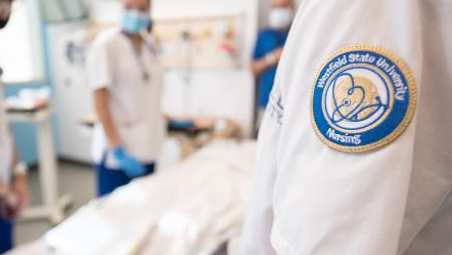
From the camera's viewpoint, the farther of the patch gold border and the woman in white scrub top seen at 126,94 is the woman in white scrub top.
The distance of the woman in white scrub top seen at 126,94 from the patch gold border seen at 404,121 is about 1.121 m.
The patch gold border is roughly 0.095 m across.
